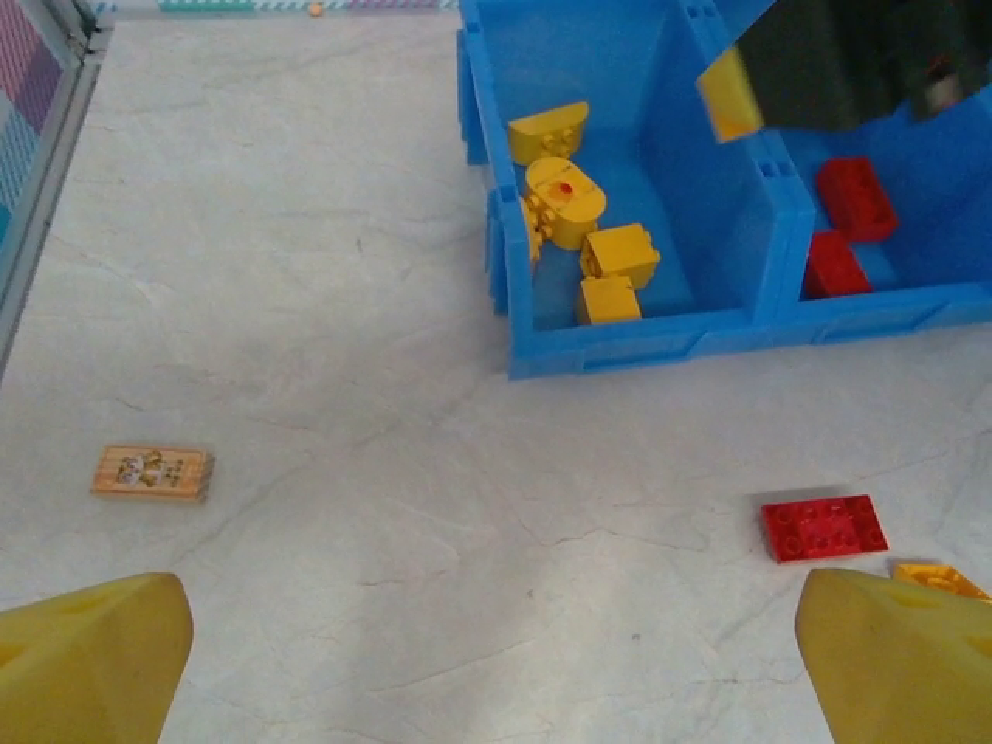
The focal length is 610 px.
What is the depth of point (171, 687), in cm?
8.9
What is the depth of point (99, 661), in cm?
7.3
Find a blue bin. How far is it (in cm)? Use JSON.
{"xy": [732, 213], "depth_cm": 35.5}
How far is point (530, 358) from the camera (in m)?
0.34
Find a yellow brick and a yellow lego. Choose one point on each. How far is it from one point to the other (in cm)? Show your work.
Yellow brick: pixel (608, 301), depth ≈ 37.7 cm
Yellow lego: pixel (622, 251), depth ≈ 39.5 cm
Offset in the image plane ≈ 3.7 cm
Depth offset = 39.5 − 37.7 = 1.8 cm
Distance = √(offset in the image plane² + depth offset²) = √(3.7² + 1.8²) = 4.1 cm
